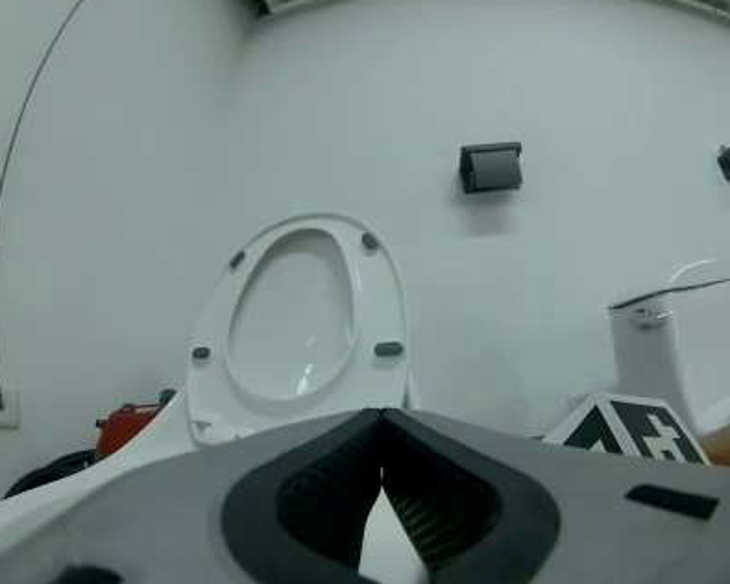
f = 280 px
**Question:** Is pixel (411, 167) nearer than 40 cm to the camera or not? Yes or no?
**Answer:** No

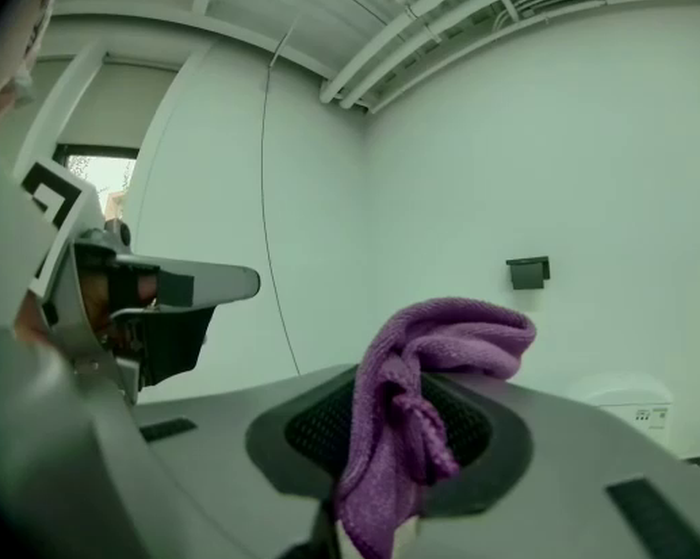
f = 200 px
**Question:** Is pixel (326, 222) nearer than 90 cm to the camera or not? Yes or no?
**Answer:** No

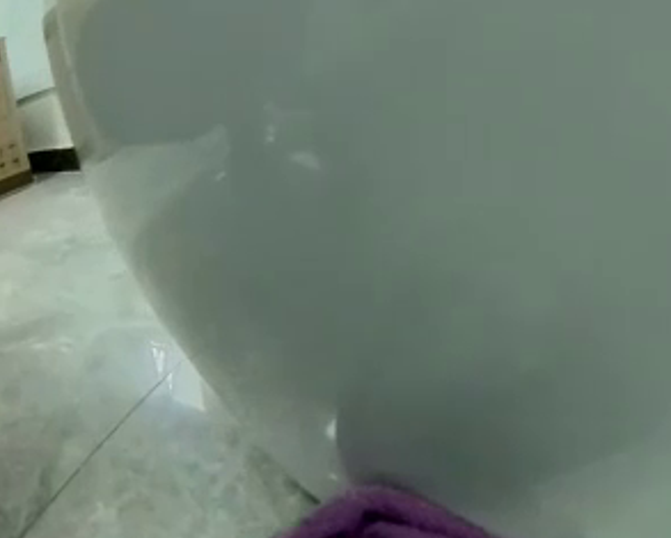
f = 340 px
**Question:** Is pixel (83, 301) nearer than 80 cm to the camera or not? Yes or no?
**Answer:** Yes

